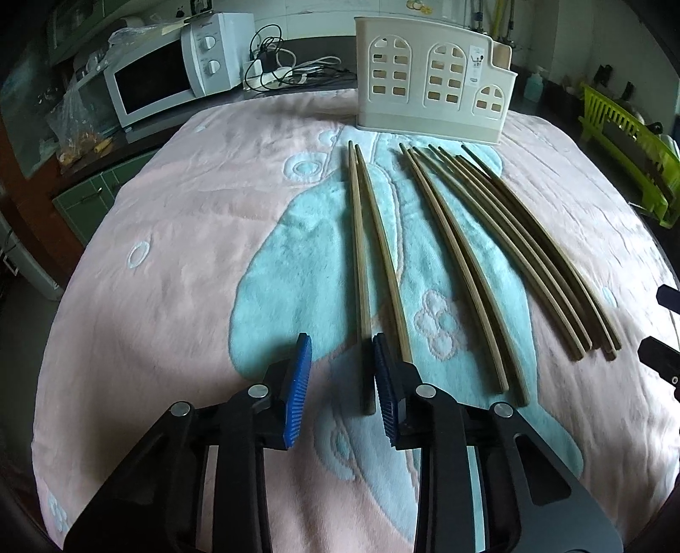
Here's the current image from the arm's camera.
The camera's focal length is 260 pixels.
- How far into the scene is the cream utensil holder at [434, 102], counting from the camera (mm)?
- 238 mm
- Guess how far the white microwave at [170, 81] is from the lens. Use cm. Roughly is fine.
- 45 cm
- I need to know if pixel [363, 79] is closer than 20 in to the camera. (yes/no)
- Yes
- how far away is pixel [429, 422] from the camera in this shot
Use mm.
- 65 mm
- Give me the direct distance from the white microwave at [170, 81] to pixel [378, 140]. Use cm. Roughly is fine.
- 67 cm
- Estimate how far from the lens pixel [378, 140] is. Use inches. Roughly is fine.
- 10 in
